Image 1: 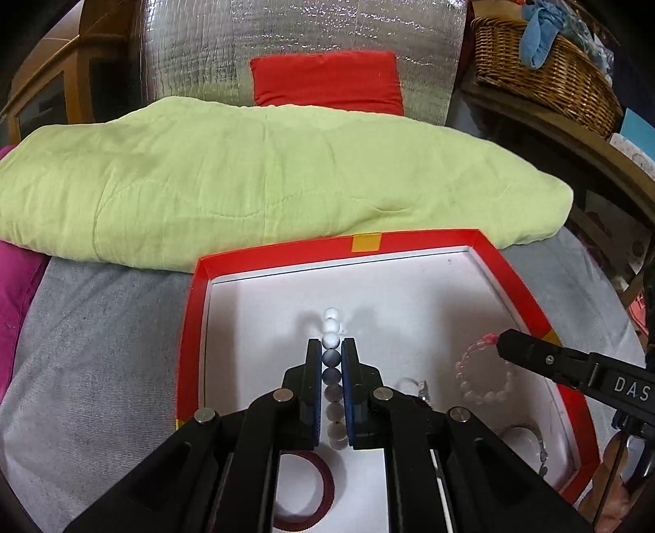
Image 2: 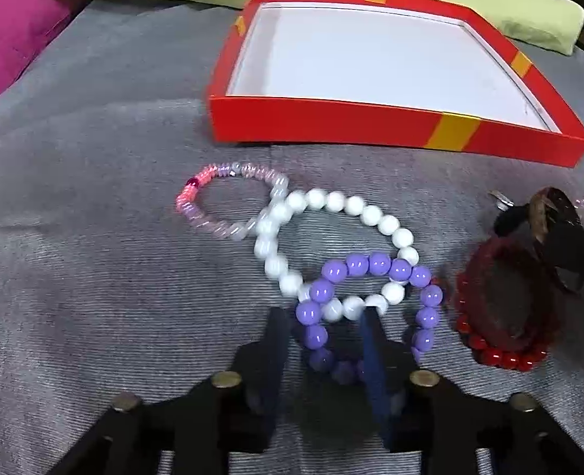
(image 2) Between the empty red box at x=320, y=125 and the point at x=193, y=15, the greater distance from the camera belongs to the point at x=193, y=15.
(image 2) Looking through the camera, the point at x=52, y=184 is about 16.8 centimetres away.
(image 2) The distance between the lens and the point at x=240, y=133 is 17.1 centimetres.
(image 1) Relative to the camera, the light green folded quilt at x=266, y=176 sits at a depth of 18.6 centimetres.
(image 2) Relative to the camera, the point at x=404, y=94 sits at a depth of 20.7 centimetres.
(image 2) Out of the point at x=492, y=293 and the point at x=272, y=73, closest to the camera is the point at x=492, y=293.
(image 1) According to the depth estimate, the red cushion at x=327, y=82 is 49.7 centimetres from the camera.
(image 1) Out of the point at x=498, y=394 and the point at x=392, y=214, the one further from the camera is the point at x=392, y=214.
